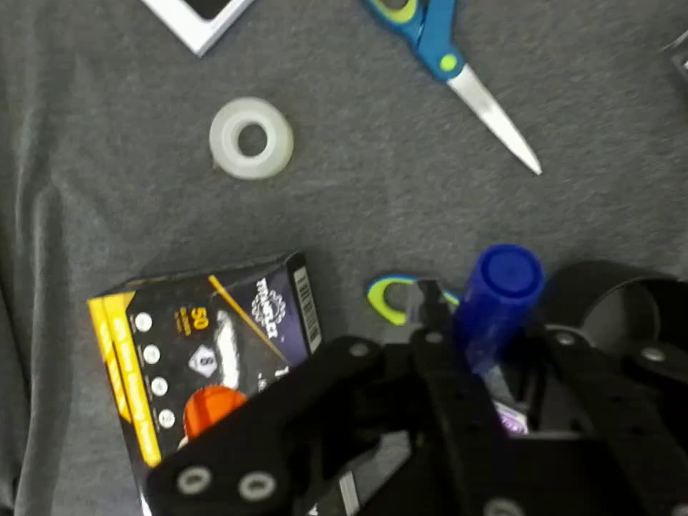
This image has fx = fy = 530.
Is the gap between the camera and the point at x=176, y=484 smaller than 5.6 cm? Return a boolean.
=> False
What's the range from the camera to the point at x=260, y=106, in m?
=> 0.357 m.
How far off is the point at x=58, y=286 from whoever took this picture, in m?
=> 0.401 m.
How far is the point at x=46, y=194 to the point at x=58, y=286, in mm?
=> 67 mm.
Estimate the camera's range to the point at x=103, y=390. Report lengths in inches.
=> 16.1 in.
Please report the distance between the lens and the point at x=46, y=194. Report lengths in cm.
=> 39.3 cm.
